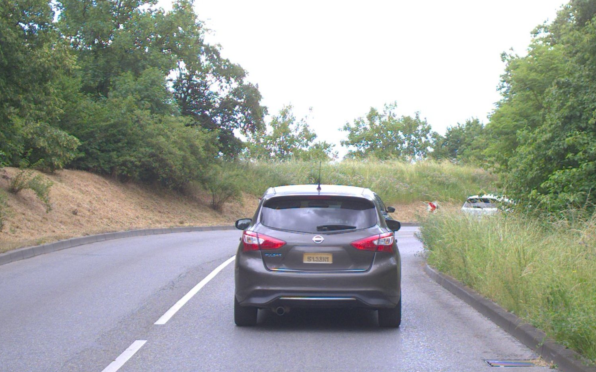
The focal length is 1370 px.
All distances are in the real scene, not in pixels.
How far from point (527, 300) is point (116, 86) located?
4208cm

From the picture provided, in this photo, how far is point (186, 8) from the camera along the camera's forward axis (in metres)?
54.7

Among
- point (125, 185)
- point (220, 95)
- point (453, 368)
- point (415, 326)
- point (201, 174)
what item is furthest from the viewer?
point (220, 95)

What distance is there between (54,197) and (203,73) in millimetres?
23359

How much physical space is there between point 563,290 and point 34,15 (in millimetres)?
26769

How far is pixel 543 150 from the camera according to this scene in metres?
27.5

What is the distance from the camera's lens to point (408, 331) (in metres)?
14.1

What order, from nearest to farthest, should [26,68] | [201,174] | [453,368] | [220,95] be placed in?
[453,368] < [26,68] < [201,174] < [220,95]

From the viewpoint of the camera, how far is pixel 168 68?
5101cm

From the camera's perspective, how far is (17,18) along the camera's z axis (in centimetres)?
3783

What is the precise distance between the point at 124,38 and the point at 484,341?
43.9m

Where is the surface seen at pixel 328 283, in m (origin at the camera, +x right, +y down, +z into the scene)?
(0.30, 0.95, 13.53)

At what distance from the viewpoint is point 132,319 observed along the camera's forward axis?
1553 cm

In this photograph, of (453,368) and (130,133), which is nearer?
(453,368)

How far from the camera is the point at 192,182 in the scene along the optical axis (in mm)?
52117

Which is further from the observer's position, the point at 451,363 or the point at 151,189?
the point at 151,189

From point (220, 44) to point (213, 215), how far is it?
1198 centimetres

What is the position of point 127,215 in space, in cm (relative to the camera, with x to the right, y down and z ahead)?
(-533, 94, 4287)

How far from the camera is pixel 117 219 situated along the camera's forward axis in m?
41.3

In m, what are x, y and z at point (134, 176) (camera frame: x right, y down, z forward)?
(-5.79, -0.32, 48.47)

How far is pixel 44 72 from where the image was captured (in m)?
36.2

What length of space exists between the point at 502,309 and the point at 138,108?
33.6 meters

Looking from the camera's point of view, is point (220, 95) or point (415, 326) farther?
point (220, 95)
